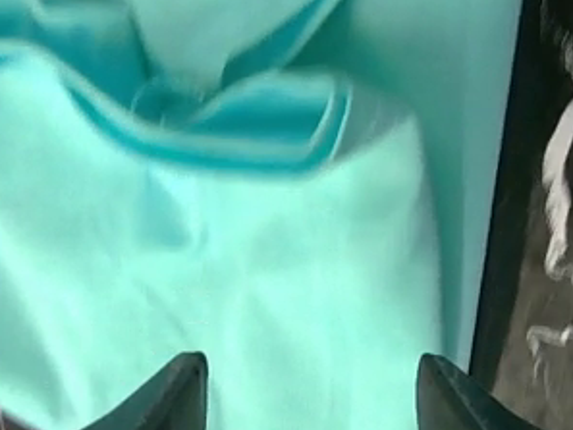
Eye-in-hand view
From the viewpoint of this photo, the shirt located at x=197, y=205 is 261 mm away.
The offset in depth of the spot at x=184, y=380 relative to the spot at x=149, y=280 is -152 mm.
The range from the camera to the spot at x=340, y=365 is 229 mm.
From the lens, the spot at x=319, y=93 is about 197 mm away.
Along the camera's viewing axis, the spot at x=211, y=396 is 265 mm out.
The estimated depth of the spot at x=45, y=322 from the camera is 300 mm.
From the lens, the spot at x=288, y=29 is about 226 mm away.
